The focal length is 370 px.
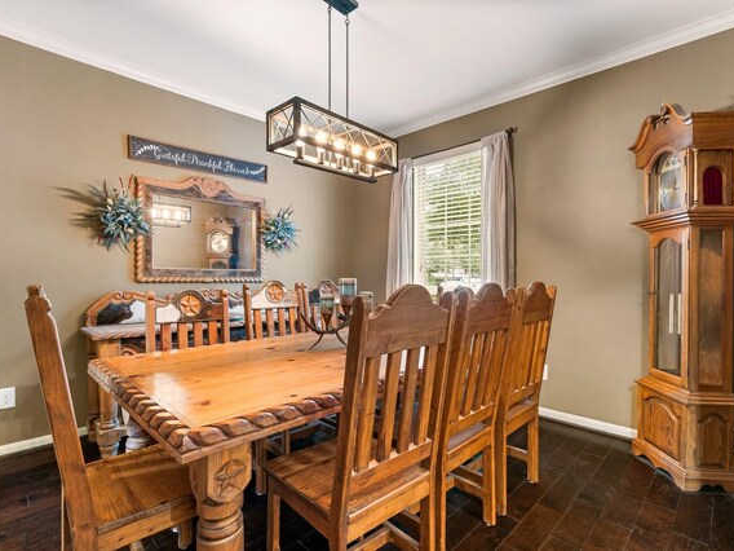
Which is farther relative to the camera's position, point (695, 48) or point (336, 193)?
point (336, 193)

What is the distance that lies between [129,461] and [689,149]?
3.17 meters

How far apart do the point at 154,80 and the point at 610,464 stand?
4404 millimetres

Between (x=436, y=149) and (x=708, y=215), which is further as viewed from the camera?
(x=436, y=149)

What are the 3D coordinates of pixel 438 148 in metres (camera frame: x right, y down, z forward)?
(0.76, -1.36, 3.90)

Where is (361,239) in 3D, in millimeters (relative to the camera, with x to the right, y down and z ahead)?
(-73, -451, 4644)

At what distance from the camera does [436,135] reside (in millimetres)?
3931

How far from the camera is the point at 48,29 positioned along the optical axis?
2475 mm

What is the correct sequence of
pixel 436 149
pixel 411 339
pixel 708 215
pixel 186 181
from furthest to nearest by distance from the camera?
pixel 436 149, pixel 186 181, pixel 708 215, pixel 411 339

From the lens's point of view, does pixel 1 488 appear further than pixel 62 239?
No

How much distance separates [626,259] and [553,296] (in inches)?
46.8

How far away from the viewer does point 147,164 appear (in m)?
3.04

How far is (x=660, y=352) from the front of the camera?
235 cm

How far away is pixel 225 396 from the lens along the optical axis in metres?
1.26

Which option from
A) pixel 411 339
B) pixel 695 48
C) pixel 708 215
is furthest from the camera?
pixel 695 48

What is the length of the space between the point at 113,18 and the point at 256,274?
2.18 meters

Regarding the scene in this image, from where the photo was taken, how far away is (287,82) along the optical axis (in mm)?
3199

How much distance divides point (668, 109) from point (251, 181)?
10.9 ft

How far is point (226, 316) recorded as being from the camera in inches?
86.1

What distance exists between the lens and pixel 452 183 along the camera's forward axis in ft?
12.6

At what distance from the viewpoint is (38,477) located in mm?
2165

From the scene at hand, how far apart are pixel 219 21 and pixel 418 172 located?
2353 millimetres

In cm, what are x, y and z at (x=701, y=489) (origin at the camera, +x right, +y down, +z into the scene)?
(187, 120, 205)
